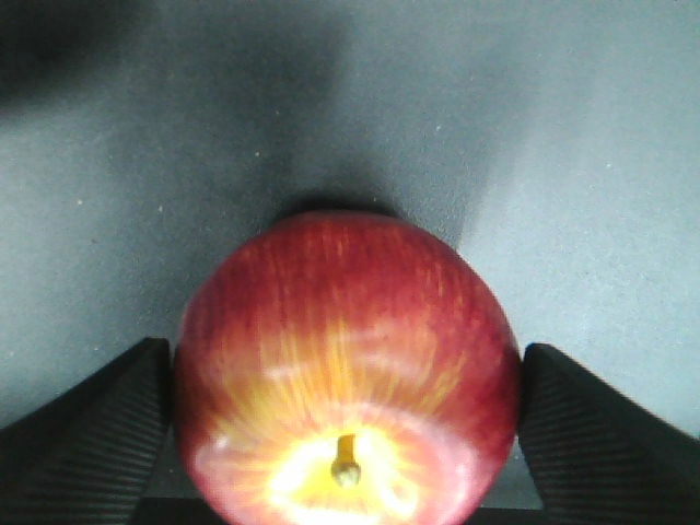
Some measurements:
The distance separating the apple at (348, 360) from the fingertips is 25 mm.
